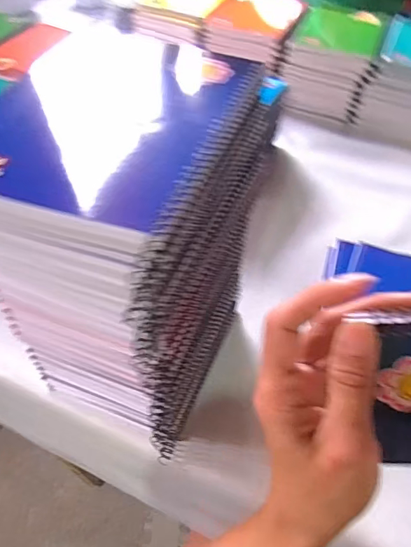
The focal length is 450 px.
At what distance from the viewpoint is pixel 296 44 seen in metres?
0.86

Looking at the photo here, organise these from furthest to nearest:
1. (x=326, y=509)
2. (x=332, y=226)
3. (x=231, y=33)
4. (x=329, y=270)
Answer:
(x=231, y=33) > (x=332, y=226) > (x=329, y=270) > (x=326, y=509)

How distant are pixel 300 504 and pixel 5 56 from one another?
876mm

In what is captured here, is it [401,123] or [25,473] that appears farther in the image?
[25,473]

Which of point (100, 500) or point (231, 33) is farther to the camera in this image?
point (100, 500)

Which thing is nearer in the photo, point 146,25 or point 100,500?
point 146,25

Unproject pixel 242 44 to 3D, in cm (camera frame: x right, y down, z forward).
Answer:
(7.0, -43.6, 89.8)

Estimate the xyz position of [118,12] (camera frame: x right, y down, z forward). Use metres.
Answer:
(-0.194, -0.579, 1.049)

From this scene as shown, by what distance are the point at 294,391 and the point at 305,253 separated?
0.46 metres

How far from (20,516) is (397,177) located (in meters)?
1.16

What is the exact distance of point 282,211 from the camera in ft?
2.29

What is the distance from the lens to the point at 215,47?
91.7 centimetres

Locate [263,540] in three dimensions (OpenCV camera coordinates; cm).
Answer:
(3.0, 13.8, 22.0)

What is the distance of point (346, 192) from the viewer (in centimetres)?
76.3

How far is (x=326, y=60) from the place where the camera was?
0.85 meters

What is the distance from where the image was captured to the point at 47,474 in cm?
114.5

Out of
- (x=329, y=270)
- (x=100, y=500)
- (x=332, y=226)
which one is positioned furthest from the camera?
(x=100, y=500)

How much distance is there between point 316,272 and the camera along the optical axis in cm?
60.8

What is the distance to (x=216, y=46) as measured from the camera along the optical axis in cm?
91.5

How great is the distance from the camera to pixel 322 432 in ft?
0.64

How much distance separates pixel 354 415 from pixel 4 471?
122.0 cm

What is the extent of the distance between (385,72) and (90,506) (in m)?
1.17

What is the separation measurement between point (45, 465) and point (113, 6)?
114.8 centimetres
